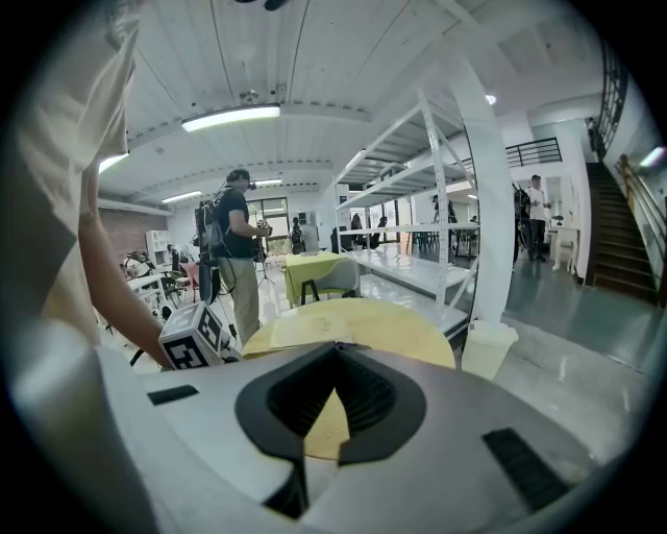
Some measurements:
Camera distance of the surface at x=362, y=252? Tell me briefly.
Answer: The surface at x=362, y=252 is at a depth of 261.1 cm.
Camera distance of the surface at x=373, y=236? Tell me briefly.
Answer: The surface at x=373, y=236 is at a depth of 371.1 cm.
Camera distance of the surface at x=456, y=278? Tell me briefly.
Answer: The surface at x=456, y=278 is at a depth of 104.7 cm.
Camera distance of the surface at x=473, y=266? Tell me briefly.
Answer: The surface at x=473, y=266 is at a depth of 104.2 cm.
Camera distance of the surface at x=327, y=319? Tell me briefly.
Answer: The surface at x=327, y=319 is at a depth of 47.2 cm.
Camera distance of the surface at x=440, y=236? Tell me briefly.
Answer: The surface at x=440, y=236 is at a depth of 87.1 cm.
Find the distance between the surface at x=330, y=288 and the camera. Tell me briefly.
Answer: The camera sees the surface at x=330, y=288 at a depth of 140.1 cm.
